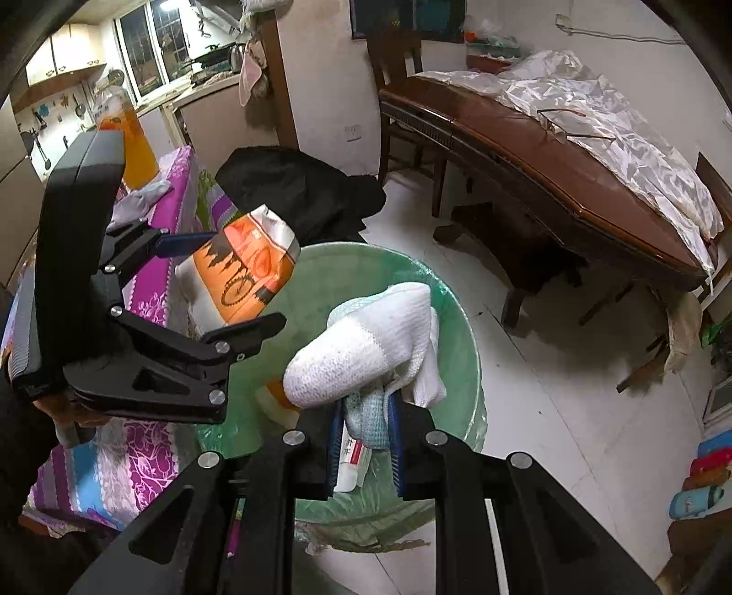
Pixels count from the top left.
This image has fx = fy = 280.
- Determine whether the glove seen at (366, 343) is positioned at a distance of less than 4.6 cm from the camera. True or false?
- False.
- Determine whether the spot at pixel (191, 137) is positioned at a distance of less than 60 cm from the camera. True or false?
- False.
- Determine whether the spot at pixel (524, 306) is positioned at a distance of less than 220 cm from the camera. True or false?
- True.
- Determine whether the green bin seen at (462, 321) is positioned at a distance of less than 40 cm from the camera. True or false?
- True.
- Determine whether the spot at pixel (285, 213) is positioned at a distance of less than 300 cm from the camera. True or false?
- True.
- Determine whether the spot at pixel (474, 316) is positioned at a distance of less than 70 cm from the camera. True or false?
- False.
